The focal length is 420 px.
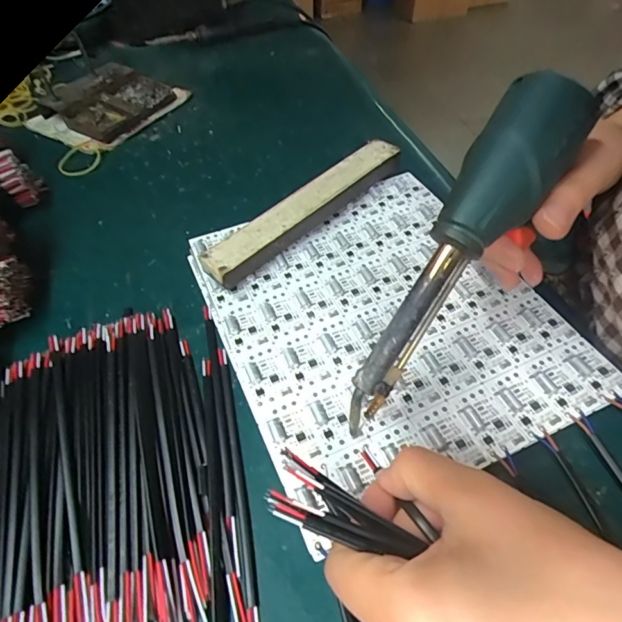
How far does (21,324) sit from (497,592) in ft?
1.069

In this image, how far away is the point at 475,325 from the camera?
27.6 cm

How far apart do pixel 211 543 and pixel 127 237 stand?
0.864 feet

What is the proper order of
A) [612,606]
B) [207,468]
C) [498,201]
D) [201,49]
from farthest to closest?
[201,49], [207,468], [498,201], [612,606]

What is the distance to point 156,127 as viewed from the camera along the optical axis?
46.9cm

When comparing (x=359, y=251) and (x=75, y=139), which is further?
(x=75, y=139)

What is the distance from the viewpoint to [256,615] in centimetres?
19.7

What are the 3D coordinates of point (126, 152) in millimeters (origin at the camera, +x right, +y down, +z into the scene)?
(-195, -167, 443)

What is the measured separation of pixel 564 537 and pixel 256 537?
5.69 inches

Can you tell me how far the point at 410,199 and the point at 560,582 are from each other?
0.941 feet

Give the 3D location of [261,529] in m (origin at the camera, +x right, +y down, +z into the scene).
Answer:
(-0.026, 0.115, 0.220)

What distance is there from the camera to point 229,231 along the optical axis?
33.8cm

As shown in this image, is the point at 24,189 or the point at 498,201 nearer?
the point at 498,201

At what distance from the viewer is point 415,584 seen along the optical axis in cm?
14.1

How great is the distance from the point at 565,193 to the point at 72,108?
513 mm

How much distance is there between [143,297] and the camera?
32.1 centimetres

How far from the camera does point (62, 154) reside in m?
0.440

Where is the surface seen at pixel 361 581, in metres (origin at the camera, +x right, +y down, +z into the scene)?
(0.018, 0.098, 0.152)

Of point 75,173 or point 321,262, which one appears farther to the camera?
point 75,173

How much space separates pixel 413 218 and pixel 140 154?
297mm

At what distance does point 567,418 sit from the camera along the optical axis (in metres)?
0.234

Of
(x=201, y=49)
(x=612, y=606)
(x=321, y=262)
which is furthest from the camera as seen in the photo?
(x=201, y=49)

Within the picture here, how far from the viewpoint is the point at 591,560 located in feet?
0.431
